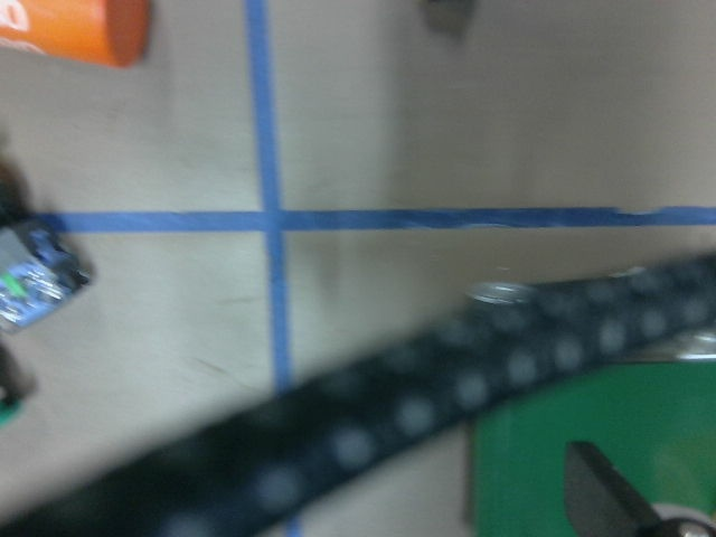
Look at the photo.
### The surface at (x=571, y=393) from the surface at (x=22, y=69), distance?
28.0 centimeters.

### Distance of the surface at (x=167, y=35) from the lens?
23.7 centimeters.

### How far off is the surface at (x=624, y=258) from whoever took this picture?
27.2 centimeters.

### Need depth of the surface at (x=22, y=69) from the camera.
23.7 centimeters.

### How far do you reckon the surface at (x=556, y=484) is from the surface at (x=366, y=191)?
15.7 centimeters.

